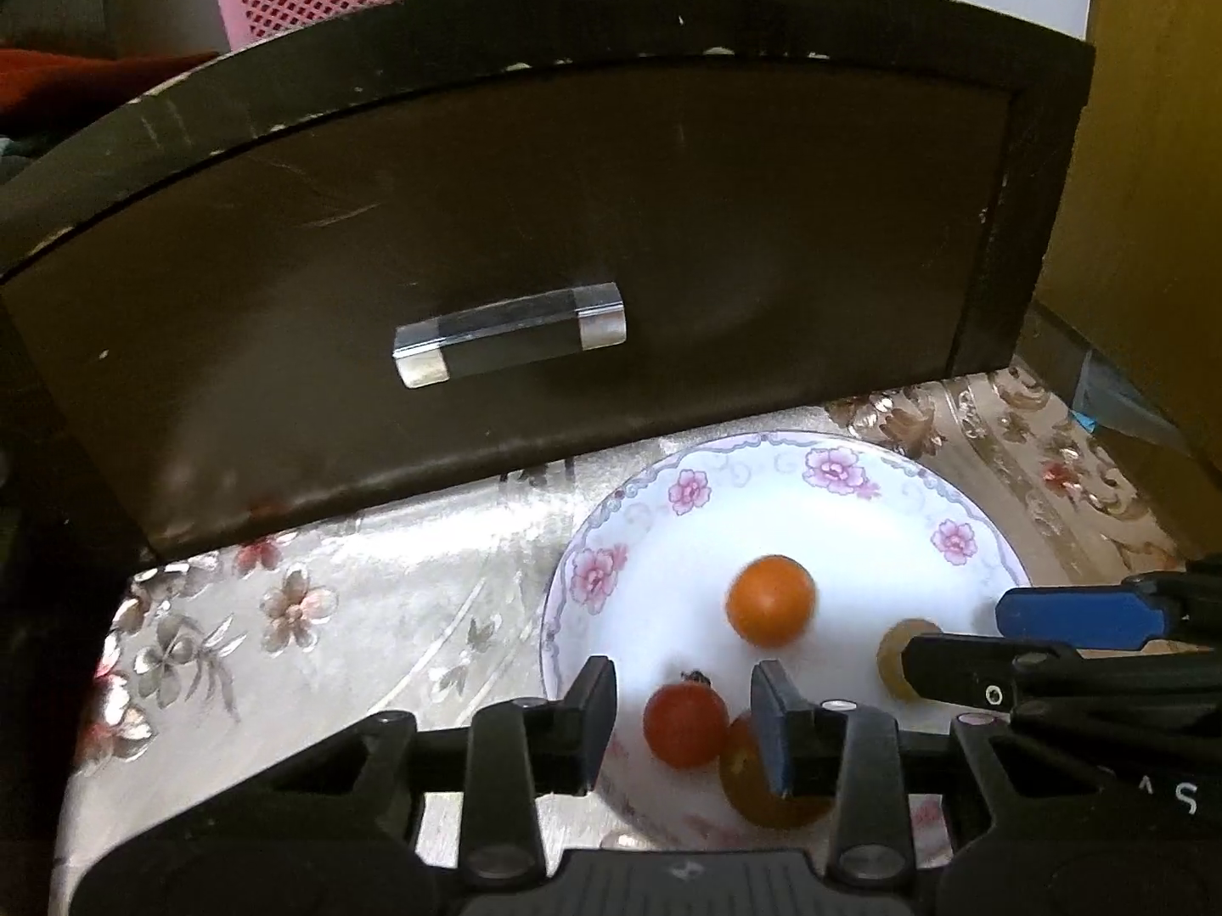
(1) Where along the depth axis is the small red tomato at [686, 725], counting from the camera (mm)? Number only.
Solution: 193
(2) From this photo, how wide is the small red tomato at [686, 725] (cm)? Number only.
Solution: 2.8
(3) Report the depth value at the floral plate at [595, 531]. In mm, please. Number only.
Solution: 240
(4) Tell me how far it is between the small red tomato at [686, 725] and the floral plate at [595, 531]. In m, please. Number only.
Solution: 0.085
